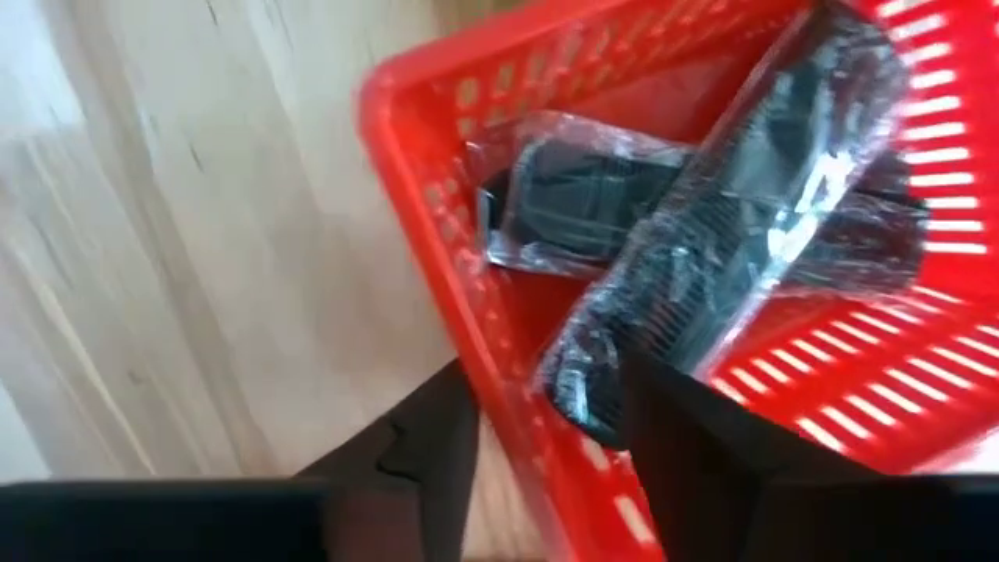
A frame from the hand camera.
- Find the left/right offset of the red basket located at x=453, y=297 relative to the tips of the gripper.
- 2.1 cm left
